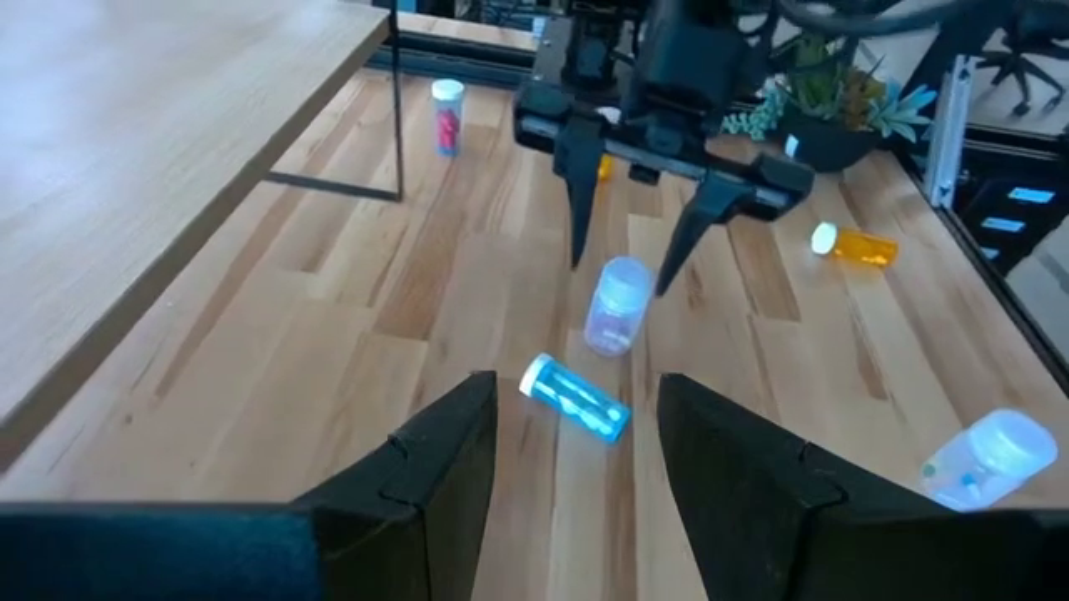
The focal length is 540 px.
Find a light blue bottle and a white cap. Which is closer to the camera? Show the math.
Light blue bottle: pixel (552, 384), depth ≈ 31.7 cm
White cap: pixel (1014, 448), depth ≈ 27.3 cm
Compare the depths: 27.3 < 31.7
Closer: white cap
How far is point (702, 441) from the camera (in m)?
0.085
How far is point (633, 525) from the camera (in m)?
0.283
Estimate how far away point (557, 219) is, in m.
0.458
